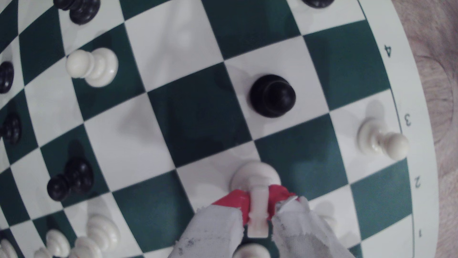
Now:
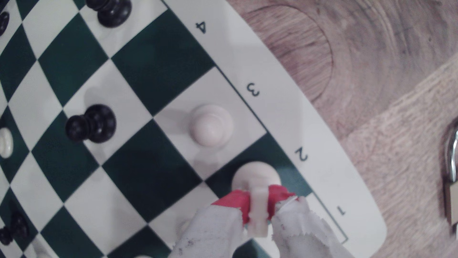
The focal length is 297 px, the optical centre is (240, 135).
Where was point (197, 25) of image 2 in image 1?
[385, 47]
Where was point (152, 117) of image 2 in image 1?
[330, 111]
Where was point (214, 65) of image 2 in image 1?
[389, 88]
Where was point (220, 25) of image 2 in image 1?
[399, 56]
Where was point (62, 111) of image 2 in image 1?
[223, 63]
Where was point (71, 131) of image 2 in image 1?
[282, 98]
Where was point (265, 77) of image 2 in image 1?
[417, 113]
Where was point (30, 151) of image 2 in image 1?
[147, 91]
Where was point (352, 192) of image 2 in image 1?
[430, 221]
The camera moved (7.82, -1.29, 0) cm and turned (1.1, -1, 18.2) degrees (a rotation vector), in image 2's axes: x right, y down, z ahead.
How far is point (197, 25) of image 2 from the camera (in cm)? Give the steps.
In image 1: (385, 47)
Lens distortion: too large to triangulate
Depth ~ 12.6 cm
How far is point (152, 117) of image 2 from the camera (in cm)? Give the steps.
In image 1: (330, 111)
Lens distortion: small
With the camera's turn undone = (330, 111) rotated by (-1.1, 1, -18.2) degrees = (324, 89)
Parallax in x = 324 - 152 = 172 px
Pixels from centre = 324 - 240 = 84 px
Depth = (focal length * move right - pixels from centre * move ahead) / parallax = (297 * 7.82 - 84 * 0) / 172 = (2322.54 - 0) / 172 = 2322.54 / 172 = 13.5 cm
